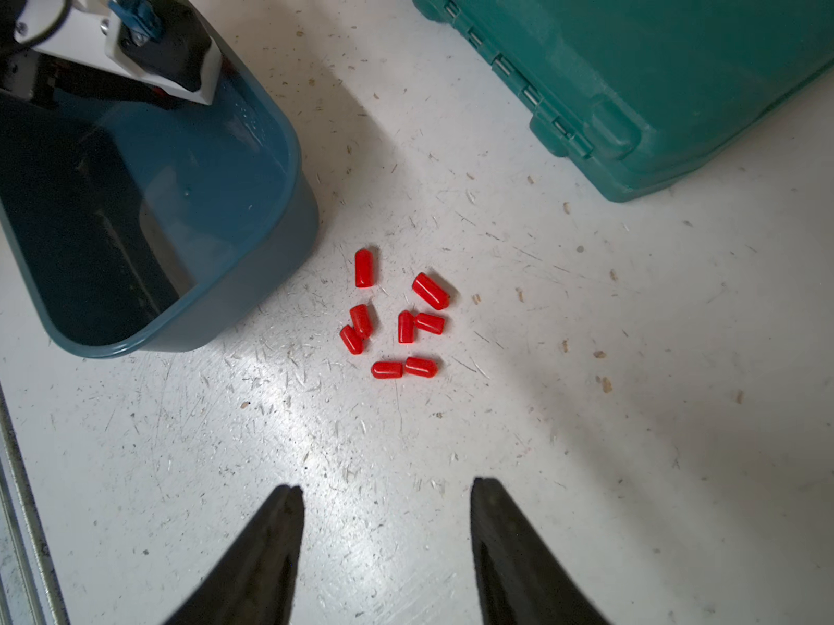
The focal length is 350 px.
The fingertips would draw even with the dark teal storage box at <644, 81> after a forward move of 11 cm.
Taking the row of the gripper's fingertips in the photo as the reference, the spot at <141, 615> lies below it.
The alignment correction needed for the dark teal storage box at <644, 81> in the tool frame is 11 cm right and 10 cm up.
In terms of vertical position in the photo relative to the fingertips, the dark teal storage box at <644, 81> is further up.
